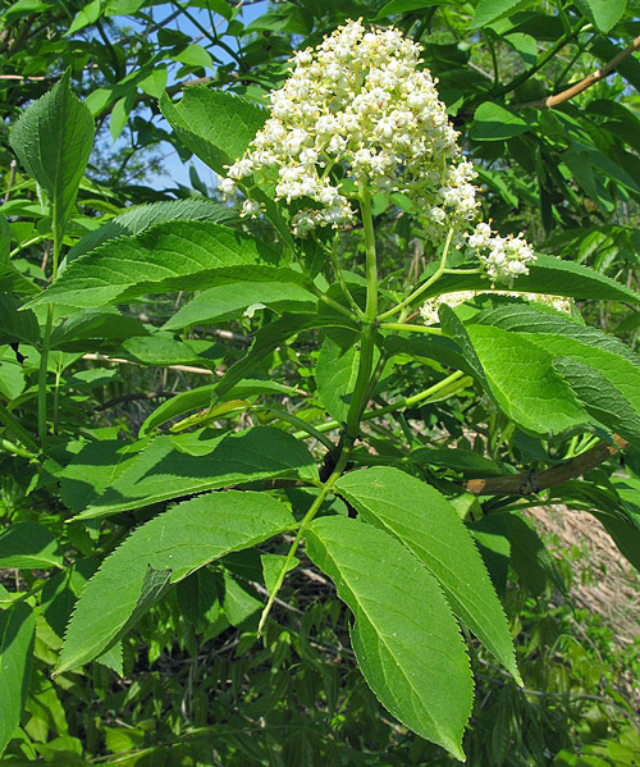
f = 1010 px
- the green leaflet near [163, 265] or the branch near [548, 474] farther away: branch
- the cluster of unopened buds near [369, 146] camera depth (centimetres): 39
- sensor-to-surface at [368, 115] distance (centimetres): 38
